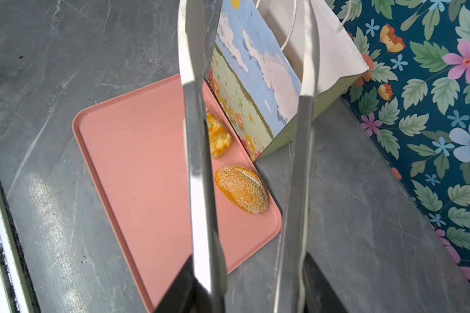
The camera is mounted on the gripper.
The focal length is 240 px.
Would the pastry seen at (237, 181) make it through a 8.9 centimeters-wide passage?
yes

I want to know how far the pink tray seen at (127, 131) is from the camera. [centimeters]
47.4

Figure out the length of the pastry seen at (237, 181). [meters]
0.114

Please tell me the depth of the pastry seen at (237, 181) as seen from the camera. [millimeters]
439

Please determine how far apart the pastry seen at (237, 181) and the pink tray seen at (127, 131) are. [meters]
0.241

